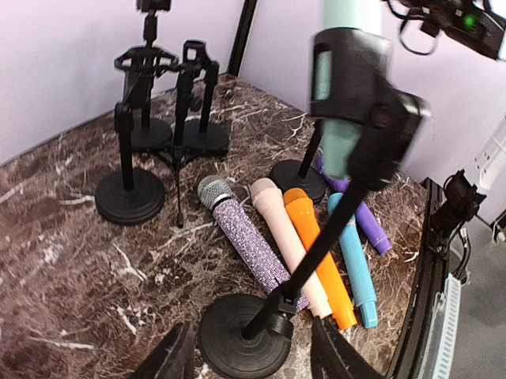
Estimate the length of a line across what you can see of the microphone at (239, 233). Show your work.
Physical size: about 3.9 cm
Endpoints: (229, 240), (253, 224)
Size in pixels = sqrt((253 - 229)^2 + (240 - 224)^2) = 29 px
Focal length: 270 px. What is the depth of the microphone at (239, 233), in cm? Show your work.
Distance from the camera = focal length * physical size / size in pixels = 270 * 3.9 / 29 = 36.3 cm
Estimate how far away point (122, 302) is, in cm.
28.7
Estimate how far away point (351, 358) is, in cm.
6.2
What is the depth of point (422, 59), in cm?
54.6
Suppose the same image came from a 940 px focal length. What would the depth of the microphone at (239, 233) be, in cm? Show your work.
Distance from the camera = focal length * physical size / size in pixels = 940 * 3.9 / 29 = 126.4 cm
